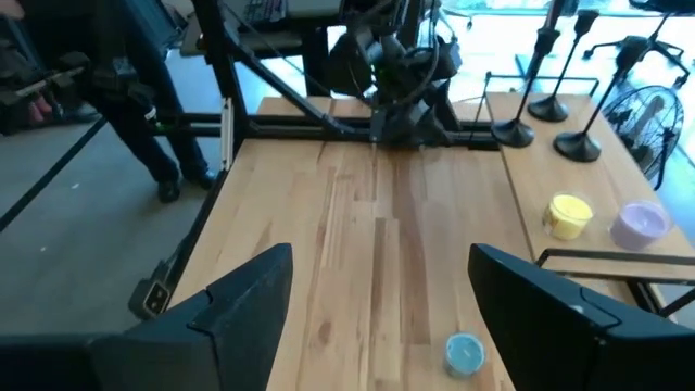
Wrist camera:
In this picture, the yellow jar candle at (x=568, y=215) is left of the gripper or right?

right

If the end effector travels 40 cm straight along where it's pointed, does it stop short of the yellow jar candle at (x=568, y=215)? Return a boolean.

False

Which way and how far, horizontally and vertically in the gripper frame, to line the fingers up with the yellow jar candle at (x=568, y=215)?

Right 25.3 cm, down 11.8 cm

